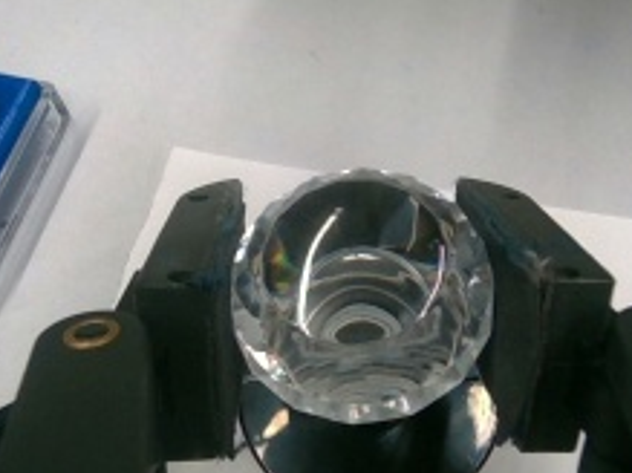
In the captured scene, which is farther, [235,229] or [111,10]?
[111,10]

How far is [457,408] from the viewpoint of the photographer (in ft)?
0.349

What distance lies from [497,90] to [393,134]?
0.032 metres

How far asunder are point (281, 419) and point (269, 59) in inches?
4.38

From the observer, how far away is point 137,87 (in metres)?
0.180

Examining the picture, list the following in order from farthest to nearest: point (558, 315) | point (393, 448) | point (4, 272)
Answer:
point (4, 272)
point (393, 448)
point (558, 315)

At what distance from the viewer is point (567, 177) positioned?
0.528 feet

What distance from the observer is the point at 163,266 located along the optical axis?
0.082 m

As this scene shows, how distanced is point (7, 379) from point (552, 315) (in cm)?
12.4

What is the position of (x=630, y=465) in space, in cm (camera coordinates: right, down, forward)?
(3.6, 2.6, 6.9)

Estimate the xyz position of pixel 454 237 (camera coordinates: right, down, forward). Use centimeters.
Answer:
(2.0, 0.0, 8.8)

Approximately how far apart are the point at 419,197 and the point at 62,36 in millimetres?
146

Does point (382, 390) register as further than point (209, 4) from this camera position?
No

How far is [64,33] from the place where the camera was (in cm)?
19.0

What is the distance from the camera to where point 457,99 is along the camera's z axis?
17.3 centimetres

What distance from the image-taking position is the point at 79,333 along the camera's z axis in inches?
3.03

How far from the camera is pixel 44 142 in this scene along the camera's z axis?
0.544 feet
